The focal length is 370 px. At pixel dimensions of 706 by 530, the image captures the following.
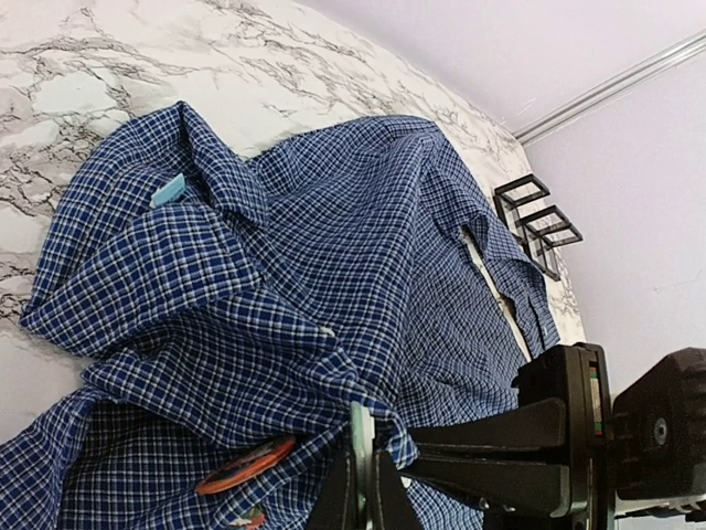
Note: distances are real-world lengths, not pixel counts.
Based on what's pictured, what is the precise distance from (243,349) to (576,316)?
71.3cm

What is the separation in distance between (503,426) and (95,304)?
17.6 cm

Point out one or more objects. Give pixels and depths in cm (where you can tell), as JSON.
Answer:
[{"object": "orange-rimmed badge", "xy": [246, 466], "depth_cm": 13.9}, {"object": "garment", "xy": [331, 242], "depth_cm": 23.1}, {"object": "black wire rack", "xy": [537, 221]}]

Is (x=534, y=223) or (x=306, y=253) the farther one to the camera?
(x=534, y=223)

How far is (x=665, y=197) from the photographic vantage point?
0.584 m

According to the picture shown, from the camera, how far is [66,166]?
0.542 feet

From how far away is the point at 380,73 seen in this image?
0.445m

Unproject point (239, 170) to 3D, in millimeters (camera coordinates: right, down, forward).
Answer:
(-70, -59, 203)

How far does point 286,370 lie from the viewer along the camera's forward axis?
14.6cm

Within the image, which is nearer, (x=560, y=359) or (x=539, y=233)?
(x=560, y=359)

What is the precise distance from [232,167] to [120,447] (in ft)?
0.528

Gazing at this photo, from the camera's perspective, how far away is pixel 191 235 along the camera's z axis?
0.474ft

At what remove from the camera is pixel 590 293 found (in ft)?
2.320

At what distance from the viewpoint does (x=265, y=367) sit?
14.8 cm

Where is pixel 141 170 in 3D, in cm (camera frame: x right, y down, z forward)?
(-11.1, -5.2, 16.2)

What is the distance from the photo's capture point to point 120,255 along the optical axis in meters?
0.135

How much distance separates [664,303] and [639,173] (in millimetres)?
279

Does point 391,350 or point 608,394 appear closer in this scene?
point 608,394
